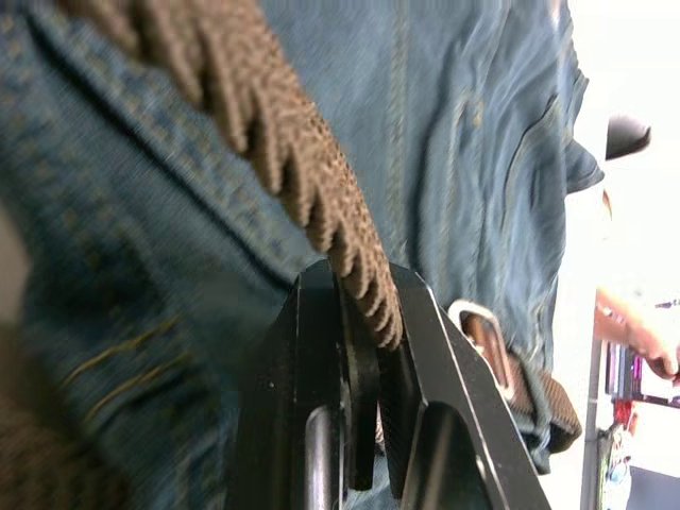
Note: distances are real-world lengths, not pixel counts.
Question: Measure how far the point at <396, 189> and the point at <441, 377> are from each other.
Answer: 11.5 centimetres.

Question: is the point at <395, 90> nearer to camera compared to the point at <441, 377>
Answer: No.

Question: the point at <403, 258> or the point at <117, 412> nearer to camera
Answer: The point at <117, 412>.

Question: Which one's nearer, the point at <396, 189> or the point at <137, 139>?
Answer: The point at <137, 139>.

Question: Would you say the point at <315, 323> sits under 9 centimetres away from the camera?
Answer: Yes.

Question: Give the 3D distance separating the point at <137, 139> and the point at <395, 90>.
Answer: 11.1 centimetres.

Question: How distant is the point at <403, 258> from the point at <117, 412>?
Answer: 11.5 centimetres.

